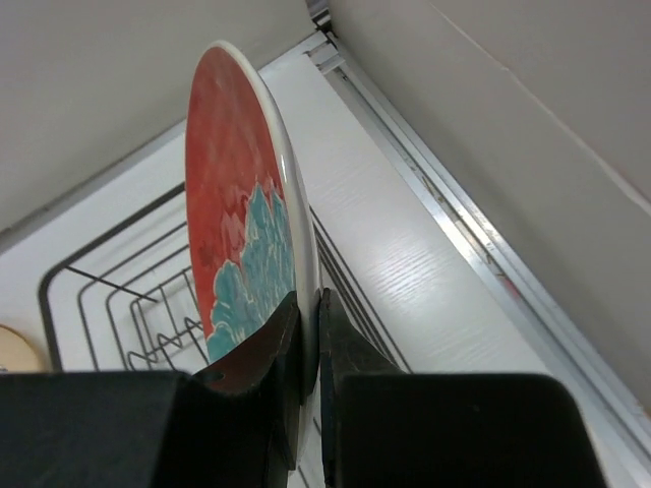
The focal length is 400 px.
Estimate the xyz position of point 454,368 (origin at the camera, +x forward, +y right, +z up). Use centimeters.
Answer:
(35.4, 11.2, -10.8)

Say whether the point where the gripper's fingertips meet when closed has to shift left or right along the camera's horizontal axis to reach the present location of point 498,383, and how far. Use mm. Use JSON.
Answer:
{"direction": "right", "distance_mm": 19}

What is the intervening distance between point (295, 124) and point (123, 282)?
274mm

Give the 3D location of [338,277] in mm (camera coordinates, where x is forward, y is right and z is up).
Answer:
(404, 11, -30)

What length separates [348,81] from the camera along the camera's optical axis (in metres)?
0.494

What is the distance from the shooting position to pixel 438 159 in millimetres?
445

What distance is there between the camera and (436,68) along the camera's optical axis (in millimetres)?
352

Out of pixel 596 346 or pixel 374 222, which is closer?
pixel 596 346

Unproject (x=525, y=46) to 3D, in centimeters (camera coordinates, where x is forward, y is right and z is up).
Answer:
(23.7, 11.8, 12.0)

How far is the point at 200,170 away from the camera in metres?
0.256

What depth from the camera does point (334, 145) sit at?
17.87 inches

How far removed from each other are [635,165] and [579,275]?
132 mm

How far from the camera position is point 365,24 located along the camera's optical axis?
0.451m

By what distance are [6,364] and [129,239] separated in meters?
0.198

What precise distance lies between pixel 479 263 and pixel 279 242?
10.46 inches

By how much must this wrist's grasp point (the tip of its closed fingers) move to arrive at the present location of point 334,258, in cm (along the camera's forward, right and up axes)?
(26.2, 1.2, 0.7)

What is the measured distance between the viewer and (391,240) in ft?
1.326

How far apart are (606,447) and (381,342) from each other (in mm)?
192

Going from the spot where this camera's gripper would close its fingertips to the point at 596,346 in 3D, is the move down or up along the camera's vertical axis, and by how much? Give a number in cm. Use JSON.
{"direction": "down", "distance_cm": 6.5}

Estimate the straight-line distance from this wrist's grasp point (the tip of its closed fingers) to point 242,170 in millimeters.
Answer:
92

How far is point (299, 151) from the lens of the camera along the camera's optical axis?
0.462m

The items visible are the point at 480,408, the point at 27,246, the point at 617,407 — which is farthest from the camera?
the point at 27,246

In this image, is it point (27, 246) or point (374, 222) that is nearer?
point (374, 222)

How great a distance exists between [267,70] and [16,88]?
0.921ft

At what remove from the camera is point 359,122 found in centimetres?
46.5

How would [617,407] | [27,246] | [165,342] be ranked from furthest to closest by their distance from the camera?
1. [27,246]
2. [165,342]
3. [617,407]
